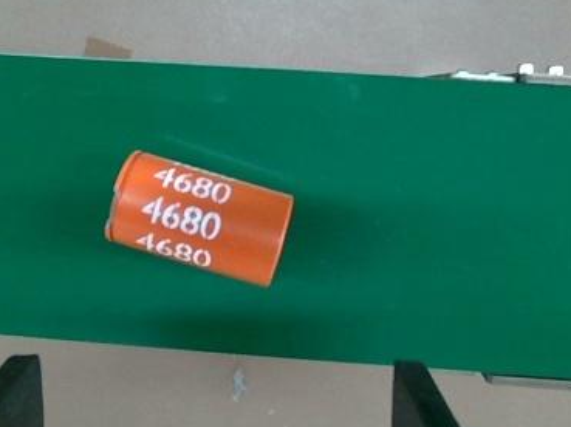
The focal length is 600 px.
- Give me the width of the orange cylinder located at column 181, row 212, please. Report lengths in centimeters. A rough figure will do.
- 4 centimeters.
